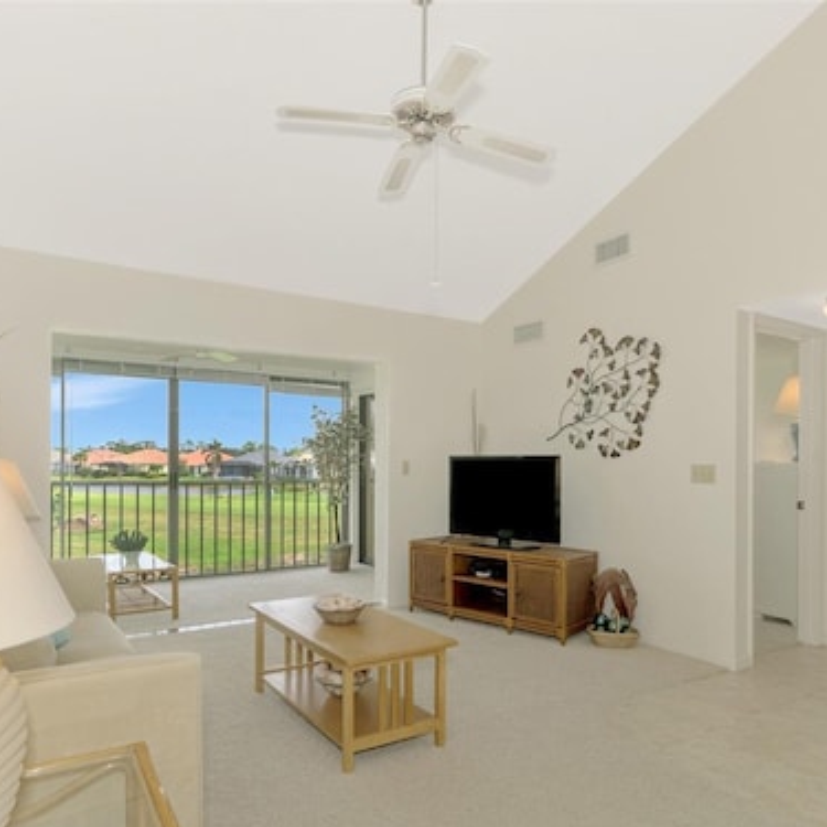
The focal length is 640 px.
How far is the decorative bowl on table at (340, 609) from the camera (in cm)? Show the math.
Opposite edges: (313, 605), (368, 605)
Real span ≈ 25.8 cm
Apparent span = 368 - 313 = 55 px
Depth = focal length * real span / apparent span = 640 * 25.8 / 55 = 300.2 cm
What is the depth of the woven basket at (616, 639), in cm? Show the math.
Opposite edges: (587, 634), (639, 635)
Real span ≈ 33.9 cm
Apparent span = sqrt((639 - 587)^2 + (635 - 634)^2) = 52 px
Depth = focal length * real span / apparent span = 640 * 33.9 / 52 = 417.2 cm
